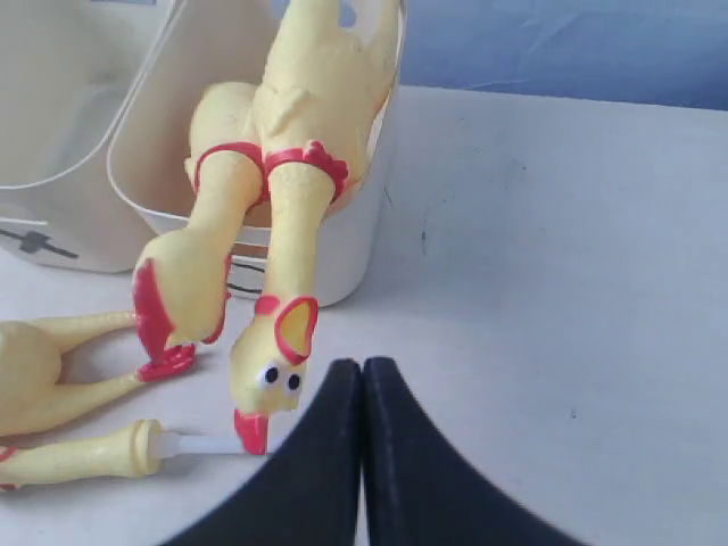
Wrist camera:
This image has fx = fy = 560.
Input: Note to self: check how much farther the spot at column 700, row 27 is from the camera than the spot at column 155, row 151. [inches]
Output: Just about 6.7 in.
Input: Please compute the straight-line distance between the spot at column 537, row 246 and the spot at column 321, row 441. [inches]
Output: It comes to 17.1 in.
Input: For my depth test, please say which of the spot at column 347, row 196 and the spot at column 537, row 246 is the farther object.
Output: The spot at column 537, row 246 lies farther out.
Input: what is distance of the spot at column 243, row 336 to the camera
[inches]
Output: Looks like 10.5 in.
